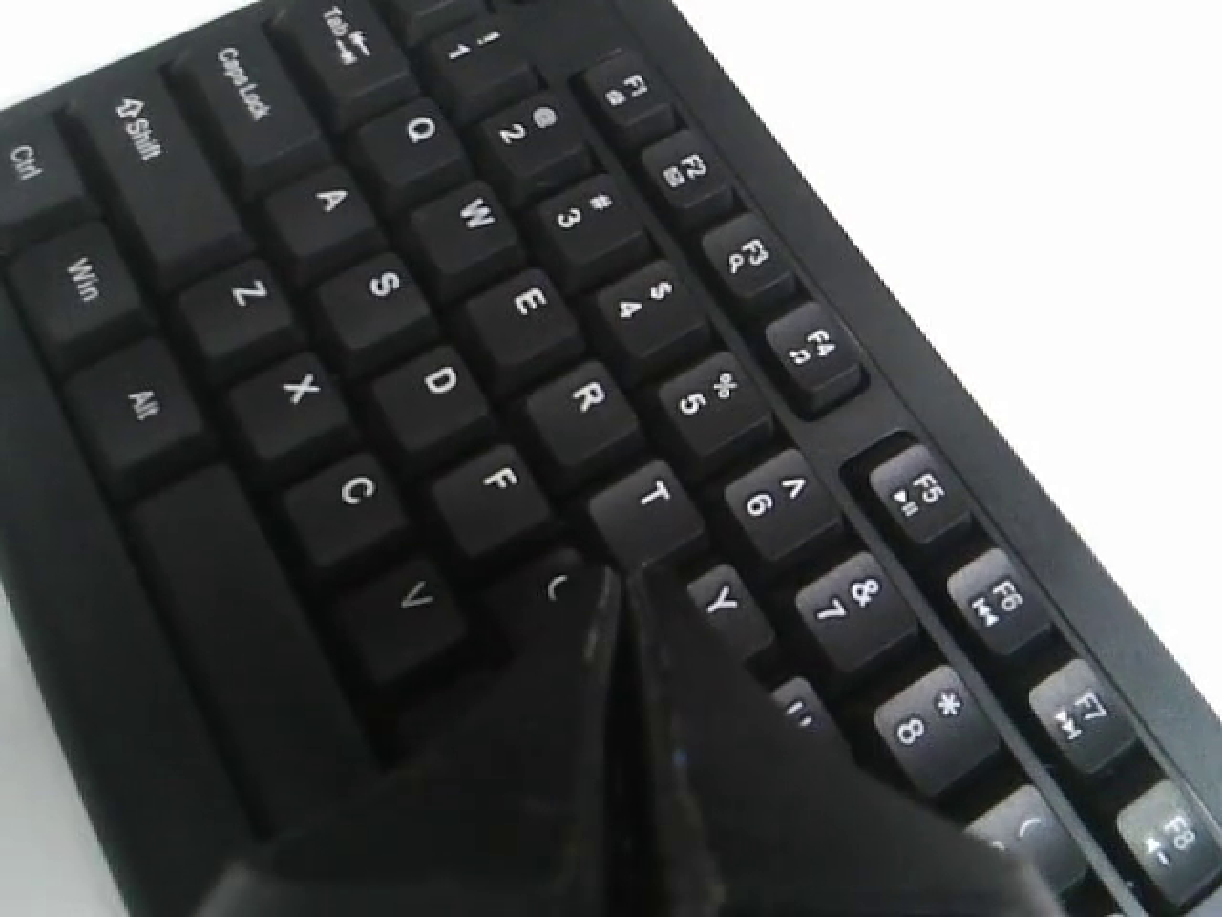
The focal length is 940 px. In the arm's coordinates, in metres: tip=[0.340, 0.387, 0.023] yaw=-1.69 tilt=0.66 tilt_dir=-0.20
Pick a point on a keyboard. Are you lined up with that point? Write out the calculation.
Keyboard: at (413, 306)
Spot straight below the gripper: (611, 689)
Gap right in the picture ≈ -0.033 m
Gap up in the picture ≈ 0.058 m
Picture right, in the arm's axes = (cos(yaw), sin(yaw)) = (cos(-1.69), sin(-1.69)) = (-0.119, -0.993)
Picture up, in the arm's axes = (-sin(yaw), cos(yaw)) = (0.993, -0.119)
Move = gap right * picture right + gap up * picture up = -0.033 * (-0.119, -0.993) + 0.058 * (0.993, -0.119) = (0.062, 0.026) m
Goal = tip + move = (0.340, 0.387) + (0.062, 0.026) = (0.402, 0.413) m
Distance to move = sqrt(0.062^2 + 0.026^2) = 0.067 m
Lined up (within 0.02 m)? 0.067 >= 0.02, so no
